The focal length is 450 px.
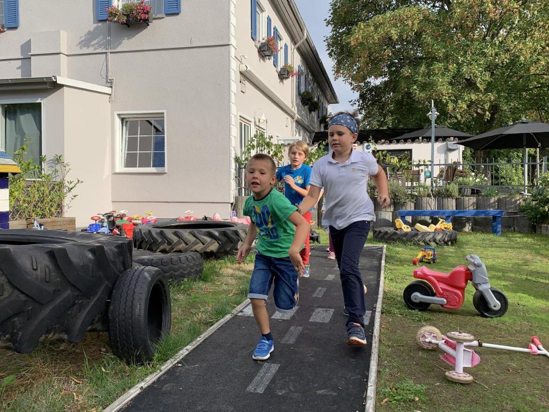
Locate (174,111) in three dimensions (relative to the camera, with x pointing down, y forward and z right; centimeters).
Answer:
(-213, 1018, -226)

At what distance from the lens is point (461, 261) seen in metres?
6.55

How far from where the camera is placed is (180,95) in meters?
10.2

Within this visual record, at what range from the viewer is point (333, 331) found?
3524mm

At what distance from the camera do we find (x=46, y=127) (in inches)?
373

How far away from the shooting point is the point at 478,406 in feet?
7.73

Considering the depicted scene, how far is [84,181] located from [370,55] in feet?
48.3

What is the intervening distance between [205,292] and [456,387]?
2823 mm

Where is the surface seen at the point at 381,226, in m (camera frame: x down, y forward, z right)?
(0.48, 10.38, 2.47)

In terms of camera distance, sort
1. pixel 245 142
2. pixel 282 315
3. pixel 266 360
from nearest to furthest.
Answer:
1. pixel 266 360
2. pixel 282 315
3. pixel 245 142

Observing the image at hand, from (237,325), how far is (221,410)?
4.45ft

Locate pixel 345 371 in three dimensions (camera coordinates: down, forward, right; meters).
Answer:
(1.01, 2.76, 0.43)

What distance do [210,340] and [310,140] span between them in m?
20.6

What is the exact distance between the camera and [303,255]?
5061 mm

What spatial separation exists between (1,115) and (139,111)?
2.98 metres

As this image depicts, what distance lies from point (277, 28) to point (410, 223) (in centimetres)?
842

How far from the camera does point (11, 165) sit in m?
4.43

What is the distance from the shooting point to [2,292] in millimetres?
2047

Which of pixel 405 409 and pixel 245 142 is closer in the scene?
pixel 405 409

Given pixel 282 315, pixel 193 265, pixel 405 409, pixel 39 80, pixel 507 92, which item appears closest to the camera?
pixel 405 409

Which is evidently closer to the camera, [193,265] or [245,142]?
[193,265]

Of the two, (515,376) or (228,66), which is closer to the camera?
(515,376)

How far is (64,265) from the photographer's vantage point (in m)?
2.34
